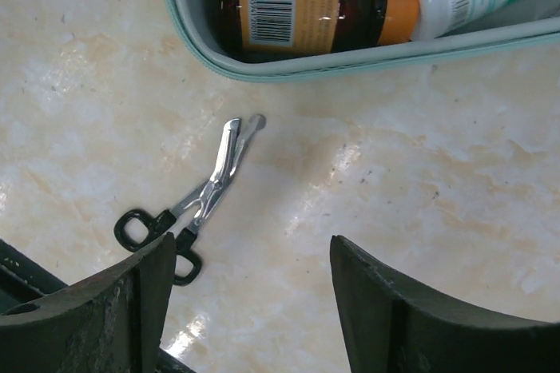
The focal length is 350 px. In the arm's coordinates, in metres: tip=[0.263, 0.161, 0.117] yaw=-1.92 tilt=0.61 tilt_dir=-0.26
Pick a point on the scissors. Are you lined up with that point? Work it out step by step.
Scissors: at (205, 196)
Going straight down, the gripper lands at: (263, 186)
Gap right in the image ≈ -0.042 m
Gap up in the image ≈ -0.009 m
Image right, in the arm's axes = (cos(yaw), sin(yaw)) = (cos(-1.92), sin(-1.92)) = (-0.342, -0.940)
Image up, in the arm's axes = (-sin(yaw), cos(yaw)) = (0.940, -0.342)
Move = gap right · image right + gap up · image up = -0.042 · (-0.342, -0.940) + (-0.009) · (0.940, -0.342) = (0.006, 0.043) m
Goal = tip + move = (0.263, 0.161) + (0.006, 0.043) = (0.269, 0.204) m
Distance to move = √(0.006² + 0.043²) = 0.043 m
Lined up (within 0.02 m)? 0.043 ≥ 0.02, so no
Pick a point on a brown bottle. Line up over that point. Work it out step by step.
Brown bottle: at (292, 28)
Going straight down, the gripper lands at: (263, 186)
Gap right in the image ≈ 0.017 m
Gap up in the image ≈ 0.093 m
Image right, in the arm's axes = (cos(yaw), sin(yaw)) = (cos(-1.92), sin(-1.92)) = (-0.342, -0.940)
Image up, in the arm's axes = (-sin(yaw), cos(yaw)) = (0.940, -0.342)
Move = gap right · image right + gap up · image up = 0.017 · (-0.342, -0.940) + 0.093 · (0.940, -0.342) = (0.082, -0.048) m
Goal = tip + move = (0.263, 0.161) + (0.082, -0.048) = (0.345, 0.113) m
Distance to move = √(0.082² + (-0.048)²) = 0.095 m
Lined up already (within 0.02 m)? 0.095 ≥ 0.02, so no
